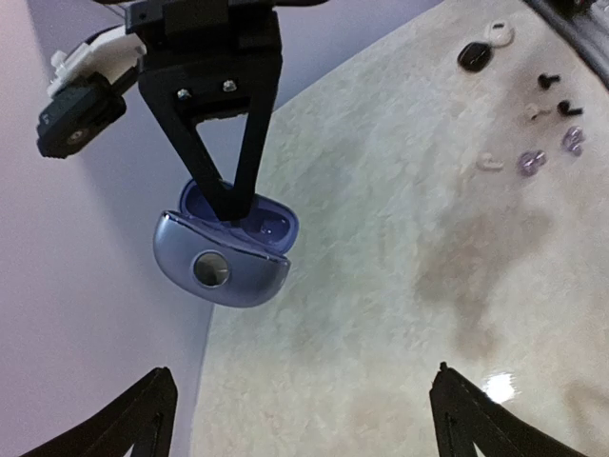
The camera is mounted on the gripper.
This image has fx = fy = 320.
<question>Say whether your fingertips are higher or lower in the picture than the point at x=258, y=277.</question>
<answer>lower</answer>
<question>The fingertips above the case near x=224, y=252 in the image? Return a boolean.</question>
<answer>false</answer>
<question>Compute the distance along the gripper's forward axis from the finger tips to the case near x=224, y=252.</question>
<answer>0.052 m</answer>
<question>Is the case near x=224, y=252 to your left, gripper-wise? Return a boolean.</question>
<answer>true</answer>
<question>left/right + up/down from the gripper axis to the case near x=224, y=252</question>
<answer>left 0.033 m; up 0.021 m</answer>
